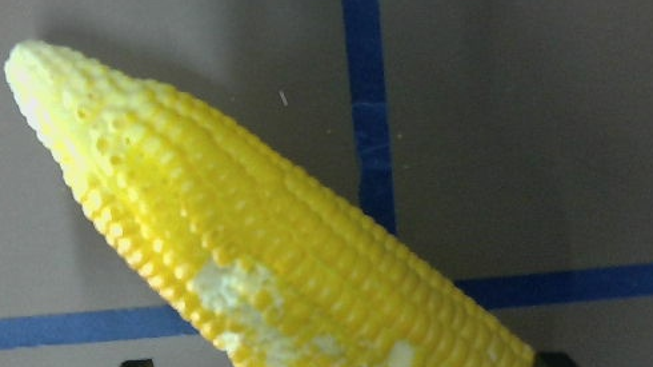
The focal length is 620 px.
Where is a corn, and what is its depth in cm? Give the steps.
Position in the image: (384, 359)
Opposite edges: (209, 341), (330, 190)
Apparent size = sqrt((330 - 209)^2 + (341 - 190)^2) = 193 px
Physical size: about 4.5 cm
Distance = focal length * physical size / apparent size = 620 * 4.5 / 193 = 14.5 cm
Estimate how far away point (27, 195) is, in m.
0.185
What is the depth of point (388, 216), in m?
0.183
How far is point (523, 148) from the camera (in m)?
0.178
